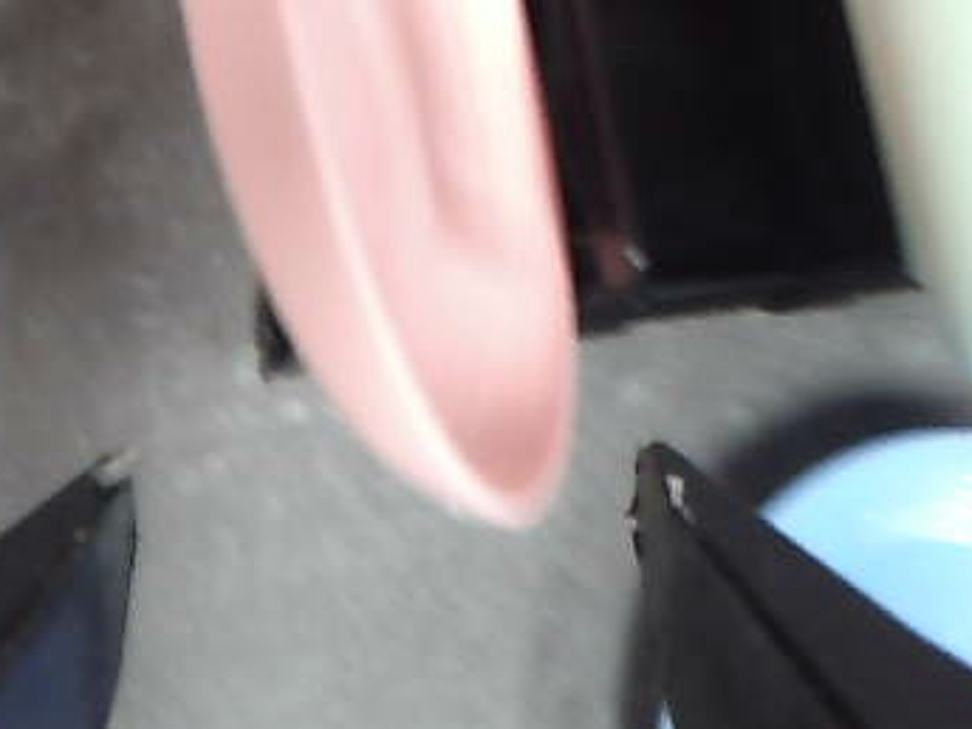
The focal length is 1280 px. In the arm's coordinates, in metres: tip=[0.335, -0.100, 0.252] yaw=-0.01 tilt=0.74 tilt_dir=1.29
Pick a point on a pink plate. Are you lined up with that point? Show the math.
Pink plate: pixel (396, 18)
Going straight down, the gripper lands at: (190, 589)
Error right in the picture ≈ 0.036 m
Error up in the picture ≈ 0.127 m
Picture right, in the arm's axes = (cos(yaw), sin(yaw)) = (cos(-0.01), sin(-0.01)) = (1.000, -0.010)
Picture up, in the arm's axes = (-sin(yaw), cos(yaw)) = (0.010, 1.000)
Move = error right × picture right + error up × picture up = 0.036 × (1.000, -0.010) + 0.127 × (0.010, 1.000) = (0.037, 0.127) m
Goal = tip + move = (0.335, -0.100) + (0.037, 0.127) = (0.372, 0.027) m
Length of the move = √(0.037² + 0.127²) = 0.132 m
Lined up (within 0.02 m)? 0.132 ≥ 0.02, so no
